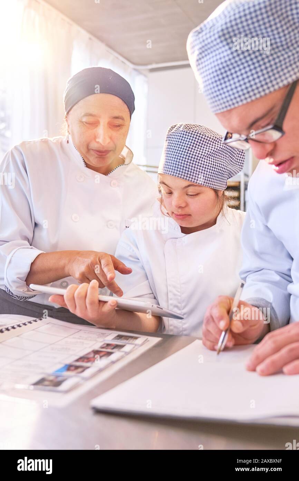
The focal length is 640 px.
Compute the norm of the vector from the silver pen at (231, 314) to the white chef jacket at (182, 267). (Unit: m) Round it. Return JSON.
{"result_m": 0.4}
Please report the distance between the lens and the white chef jacket at (182, 267). (Unit: m) Round it. Return JSON.
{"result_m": 1.5}
Tell me the distance between the young woman student at (177, 241) and the blue checked chef hat at (199, 156). (Unit: m) Round it. Return JSON.
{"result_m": 0.2}
